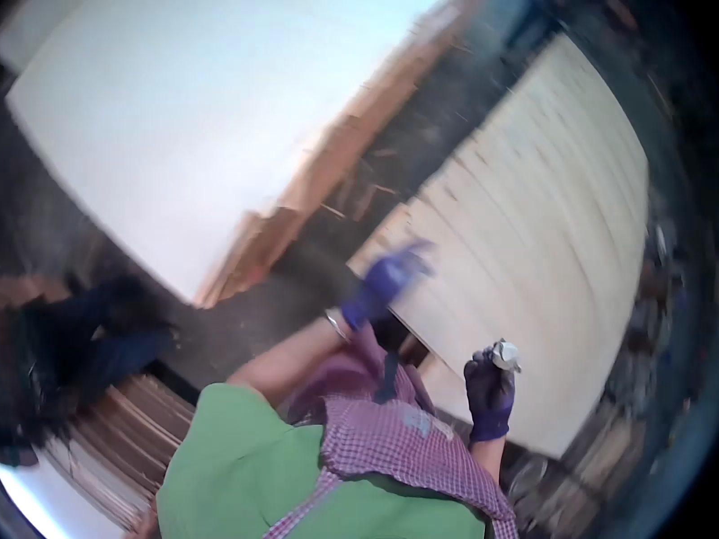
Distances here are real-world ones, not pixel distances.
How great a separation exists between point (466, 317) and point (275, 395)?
2.128 feet

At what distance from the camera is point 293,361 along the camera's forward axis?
1.210 feet

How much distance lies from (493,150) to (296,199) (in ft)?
2.727

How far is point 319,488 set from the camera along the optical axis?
0.523 feet

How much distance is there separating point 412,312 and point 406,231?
243mm

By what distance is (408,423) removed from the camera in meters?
0.264

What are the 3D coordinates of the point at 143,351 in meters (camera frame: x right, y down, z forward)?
(-1.064, 0.428, 1.023)

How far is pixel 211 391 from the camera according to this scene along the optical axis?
0.282 m

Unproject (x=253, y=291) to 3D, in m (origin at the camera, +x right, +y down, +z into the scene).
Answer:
(-0.511, 0.111, 1.276)

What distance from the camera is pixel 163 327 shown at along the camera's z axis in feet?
3.722

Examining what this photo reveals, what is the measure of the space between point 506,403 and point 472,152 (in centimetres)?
80.8

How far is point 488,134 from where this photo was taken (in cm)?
86.1

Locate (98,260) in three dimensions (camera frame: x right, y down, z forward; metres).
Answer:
(-1.458, -0.035, 1.035)

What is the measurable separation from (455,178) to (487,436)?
2.442 ft

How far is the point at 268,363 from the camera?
36.4 centimetres

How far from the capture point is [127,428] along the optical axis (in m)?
0.607

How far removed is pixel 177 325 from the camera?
115.5cm
